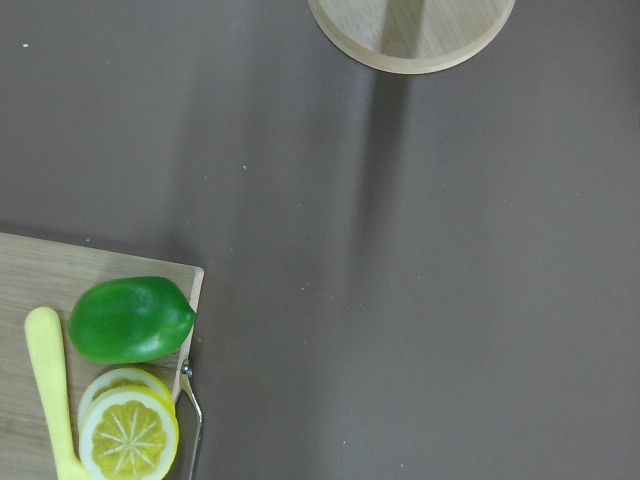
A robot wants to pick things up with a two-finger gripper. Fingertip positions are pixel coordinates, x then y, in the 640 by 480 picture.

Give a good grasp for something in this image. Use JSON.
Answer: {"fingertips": [[141, 260], [144, 375]]}

